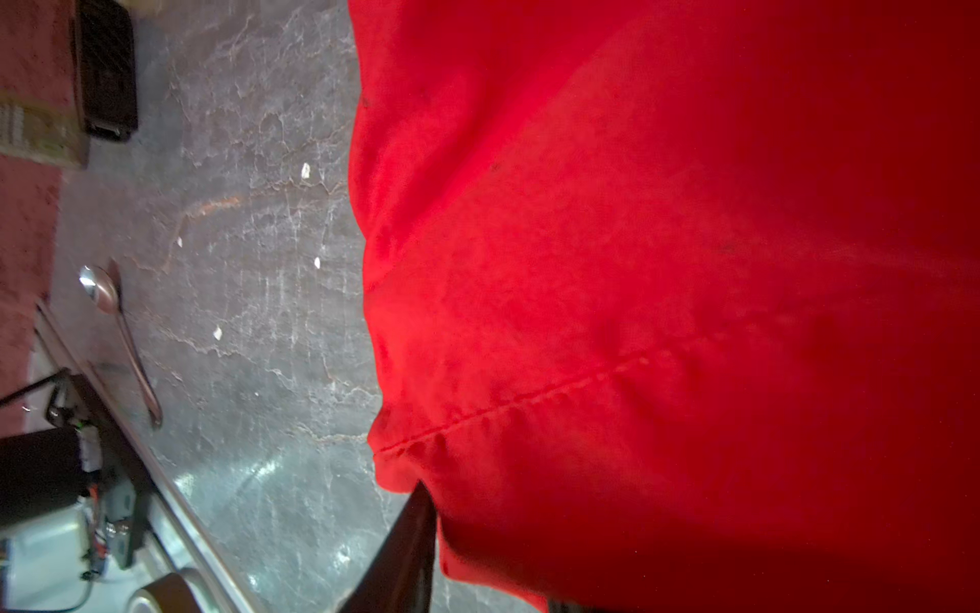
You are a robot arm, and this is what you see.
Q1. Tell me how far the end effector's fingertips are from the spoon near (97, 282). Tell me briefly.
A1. 38.9 centimeters.

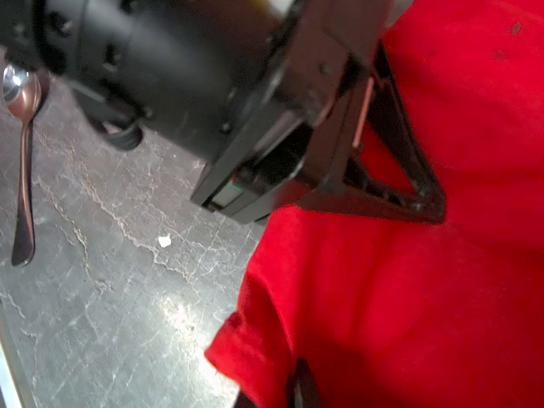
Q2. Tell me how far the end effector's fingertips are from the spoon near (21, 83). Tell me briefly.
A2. 29.6 centimeters.

